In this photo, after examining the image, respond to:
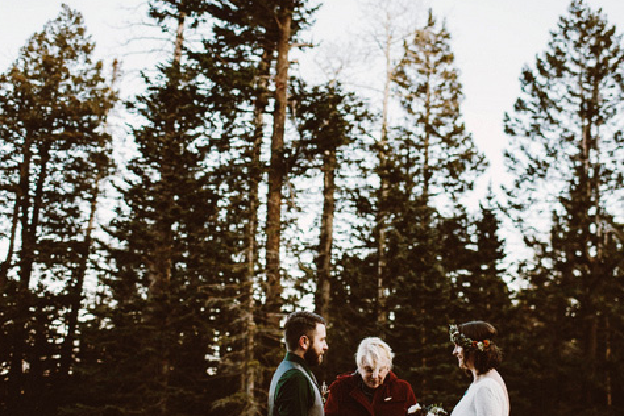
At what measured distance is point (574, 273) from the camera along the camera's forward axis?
2235cm

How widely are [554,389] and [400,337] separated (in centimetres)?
773

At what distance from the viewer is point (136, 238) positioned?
1755 centimetres

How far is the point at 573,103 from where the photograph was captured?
2213 centimetres

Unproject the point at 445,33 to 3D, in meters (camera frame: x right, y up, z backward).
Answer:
(5.68, 7.42, -25.42)

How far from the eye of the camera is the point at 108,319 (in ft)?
68.9

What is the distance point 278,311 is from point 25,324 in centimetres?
1224

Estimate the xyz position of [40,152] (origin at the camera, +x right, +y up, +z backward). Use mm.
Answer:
(-11057, 2308, -25837)

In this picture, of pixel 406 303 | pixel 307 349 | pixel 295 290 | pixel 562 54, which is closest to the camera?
pixel 307 349

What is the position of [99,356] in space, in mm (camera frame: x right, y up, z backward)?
(-6937, -4841, -20901)

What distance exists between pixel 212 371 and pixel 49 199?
34.1 ft

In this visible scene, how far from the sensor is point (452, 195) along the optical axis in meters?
24.5

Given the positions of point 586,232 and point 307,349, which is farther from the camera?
point 586,232

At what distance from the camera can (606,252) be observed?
20.3 m

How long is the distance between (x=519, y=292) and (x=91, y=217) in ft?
59.7

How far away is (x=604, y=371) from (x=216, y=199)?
14475 millimetres

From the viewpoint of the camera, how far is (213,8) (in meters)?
17.5

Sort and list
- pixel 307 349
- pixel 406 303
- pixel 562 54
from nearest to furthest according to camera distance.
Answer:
pixel 307 349, pixel 406 303, pixel 562 54

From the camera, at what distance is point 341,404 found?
5183 mm

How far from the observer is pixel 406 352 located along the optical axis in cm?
1888

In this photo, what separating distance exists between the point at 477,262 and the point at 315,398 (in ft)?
67.1

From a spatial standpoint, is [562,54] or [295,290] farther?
[562,54]
